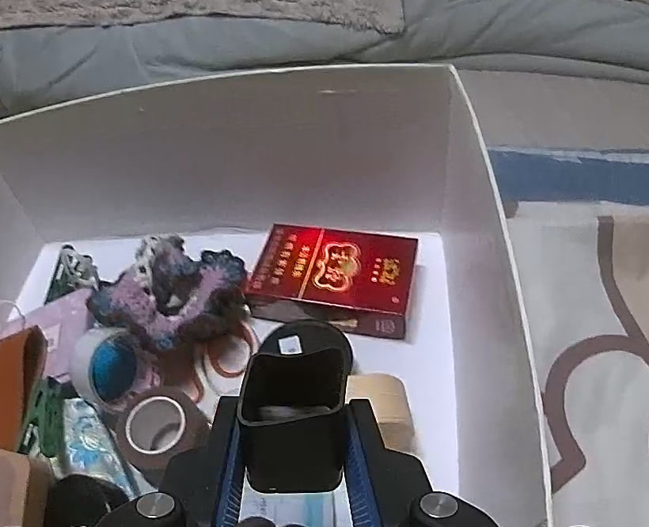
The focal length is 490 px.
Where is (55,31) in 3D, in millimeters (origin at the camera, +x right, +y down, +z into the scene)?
(-343, -309, 514)

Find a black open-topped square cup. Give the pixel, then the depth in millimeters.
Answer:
[292,418], 97 millimeters

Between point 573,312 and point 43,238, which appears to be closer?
point 573,312

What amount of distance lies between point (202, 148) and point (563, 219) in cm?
22.9

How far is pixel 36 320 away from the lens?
10.63 inches

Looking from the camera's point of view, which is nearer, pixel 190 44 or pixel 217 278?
pixel 217 278

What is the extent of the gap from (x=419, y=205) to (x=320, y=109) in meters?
0.084

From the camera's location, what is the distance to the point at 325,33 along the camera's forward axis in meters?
0.517

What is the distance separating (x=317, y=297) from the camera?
0.840 feet

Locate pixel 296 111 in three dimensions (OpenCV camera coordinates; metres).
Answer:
(-0.014, -0.081, 0.252)

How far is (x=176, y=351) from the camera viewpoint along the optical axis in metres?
0.239

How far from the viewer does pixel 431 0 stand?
1.679ft

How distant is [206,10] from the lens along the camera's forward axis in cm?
52.1

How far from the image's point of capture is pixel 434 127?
0.250 metres

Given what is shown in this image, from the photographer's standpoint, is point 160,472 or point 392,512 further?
point 160,472

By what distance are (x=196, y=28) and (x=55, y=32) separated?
0.641 ft

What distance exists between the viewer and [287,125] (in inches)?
10.17

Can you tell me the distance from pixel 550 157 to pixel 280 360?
0.349m
